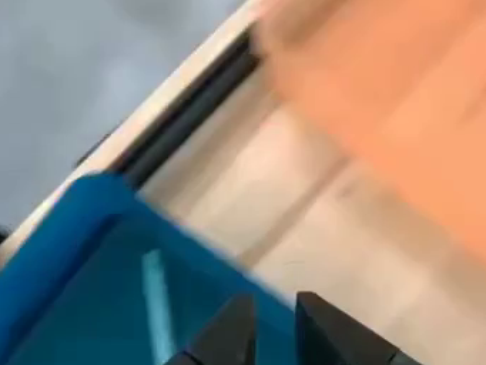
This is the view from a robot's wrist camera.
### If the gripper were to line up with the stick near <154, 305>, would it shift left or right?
Left.

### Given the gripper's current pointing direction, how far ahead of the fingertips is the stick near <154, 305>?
167 millimeters.

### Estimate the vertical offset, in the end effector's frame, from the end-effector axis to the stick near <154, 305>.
Down by 89 millimeters.

